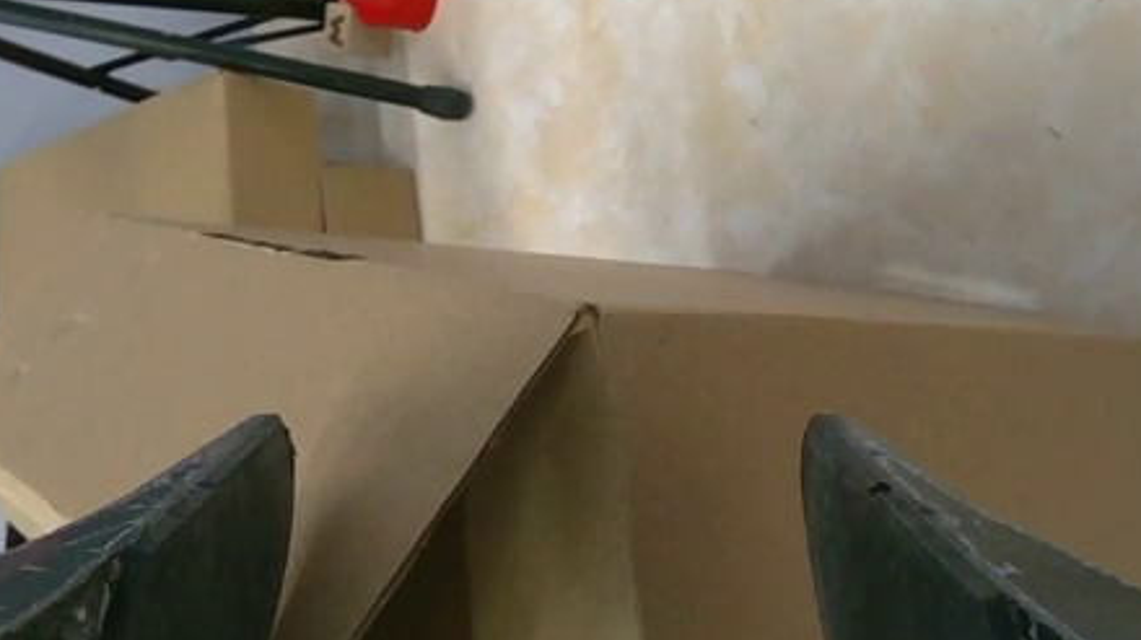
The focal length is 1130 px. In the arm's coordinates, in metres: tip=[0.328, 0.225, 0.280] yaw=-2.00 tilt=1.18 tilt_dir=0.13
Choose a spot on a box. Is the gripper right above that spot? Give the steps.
Box: at (548, 408)
Where the gripper would land: (643, 426)
Gap right in the image ≈ -0.010 m
Gap up in the image ≈ 0.003 m
Image right, in the arm's axes = (cos(yaw), sin(yaw)) = (cos(-2.00), sin(-2.00)) = (-0.416, -0.909)
Image up, in the arm's axes = (-sin(yaw), cos(yaw)) = (0.909, -0.416)
Move = gap right × image right + gap up × image up = -0.010 × (-0.416, -0.909) + 0.003 × (0.909, -0.416) = (0.007, 0.008) m
Target = tip + move = (0.328, 0.225) + (0.007, 0.008) = (0.335, 0.233) m
Distance to move = √(0.007² + 0.008²) = 0.011 m
Lined up (within 0.02 m)? 0.011 < 0.02, so yes
